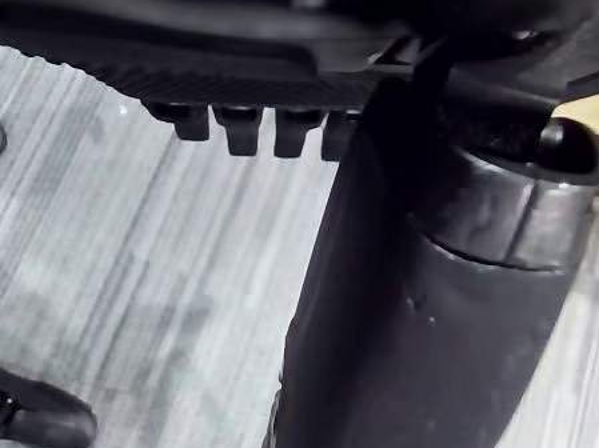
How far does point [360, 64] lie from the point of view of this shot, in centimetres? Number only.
6.0

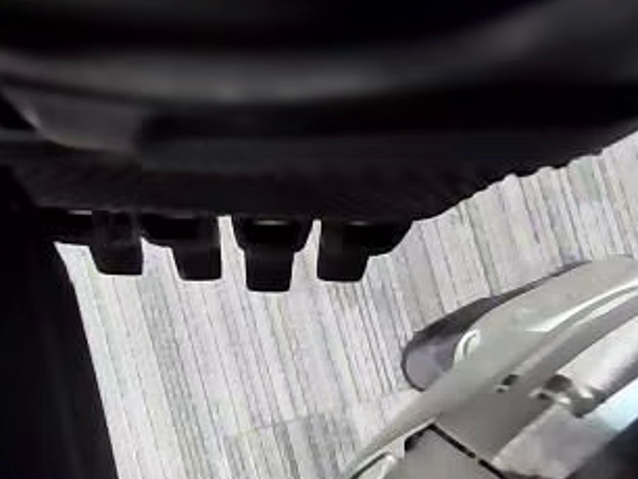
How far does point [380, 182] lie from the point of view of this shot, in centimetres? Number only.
6.4

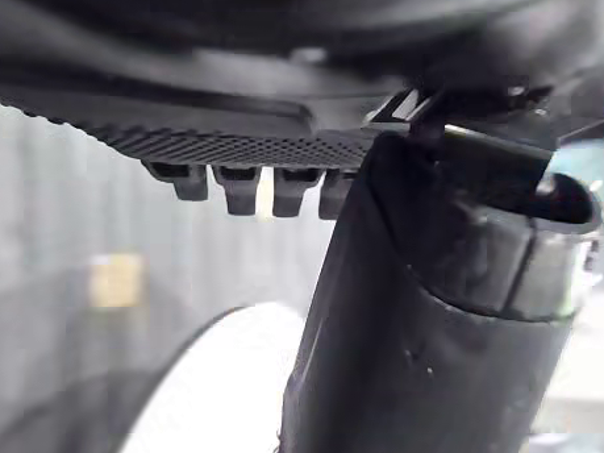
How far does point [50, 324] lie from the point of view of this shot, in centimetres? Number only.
73.8

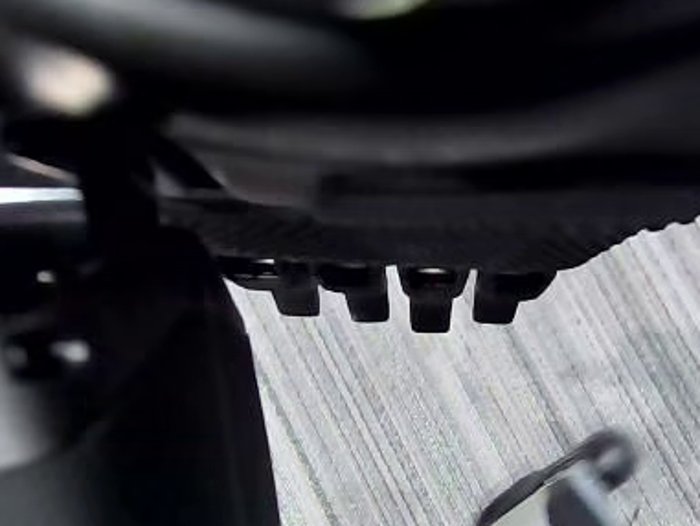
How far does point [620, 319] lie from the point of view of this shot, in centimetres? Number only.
56.7

